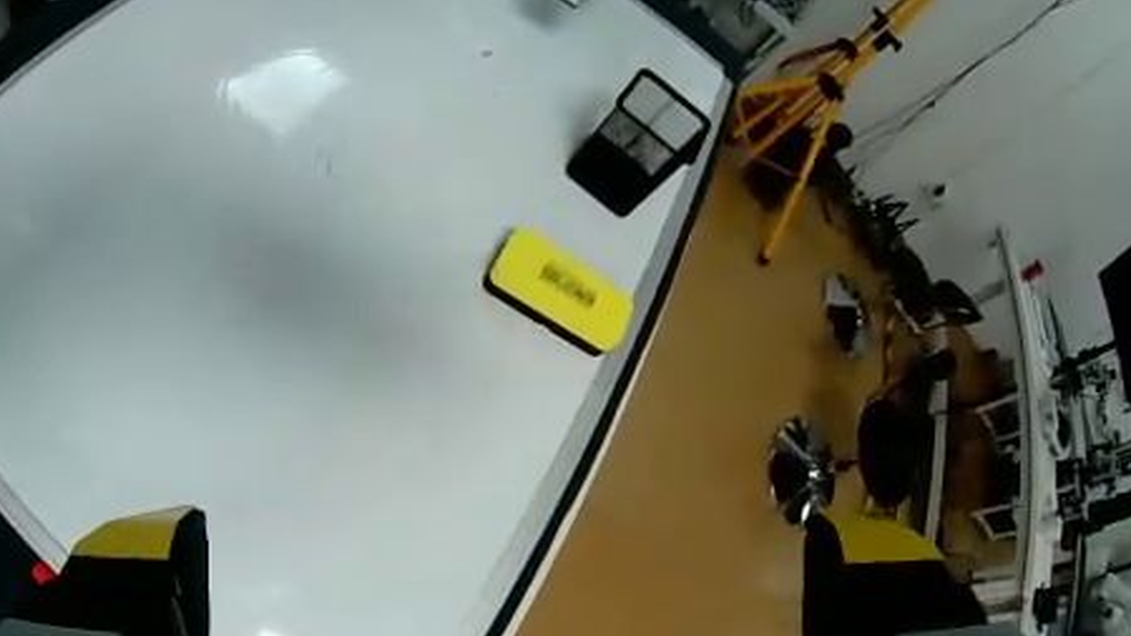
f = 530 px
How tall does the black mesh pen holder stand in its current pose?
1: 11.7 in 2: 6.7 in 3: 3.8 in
3
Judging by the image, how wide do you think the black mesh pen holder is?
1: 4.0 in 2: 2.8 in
2
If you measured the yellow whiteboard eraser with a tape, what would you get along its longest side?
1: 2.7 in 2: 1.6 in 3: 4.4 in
3
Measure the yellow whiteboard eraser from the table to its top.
1.1 in
